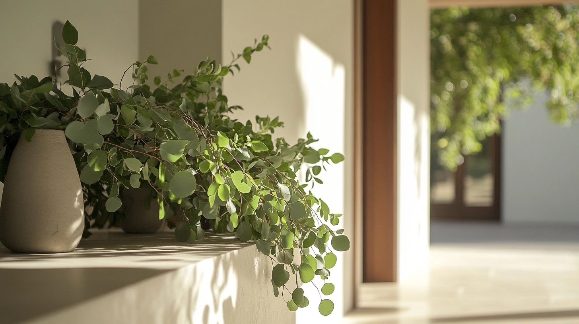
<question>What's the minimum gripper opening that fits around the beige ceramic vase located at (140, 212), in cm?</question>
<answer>13.0 centimeters</answer>
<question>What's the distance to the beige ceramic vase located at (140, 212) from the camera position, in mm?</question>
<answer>2573 millimeters</answer>
